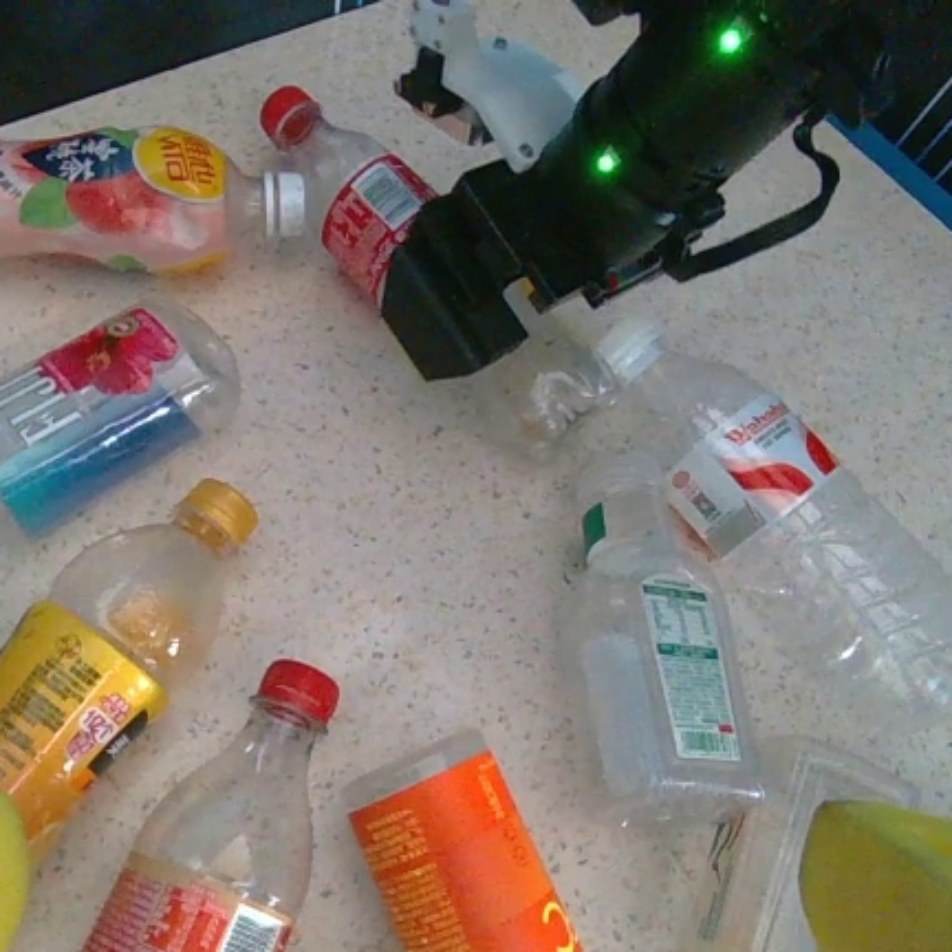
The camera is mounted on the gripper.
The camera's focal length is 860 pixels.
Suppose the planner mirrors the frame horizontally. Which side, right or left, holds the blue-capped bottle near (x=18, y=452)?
right

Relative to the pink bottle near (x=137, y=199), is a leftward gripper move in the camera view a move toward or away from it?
toward

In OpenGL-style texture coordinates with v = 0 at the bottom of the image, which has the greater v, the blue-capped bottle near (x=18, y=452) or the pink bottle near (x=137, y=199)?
the pink bottle

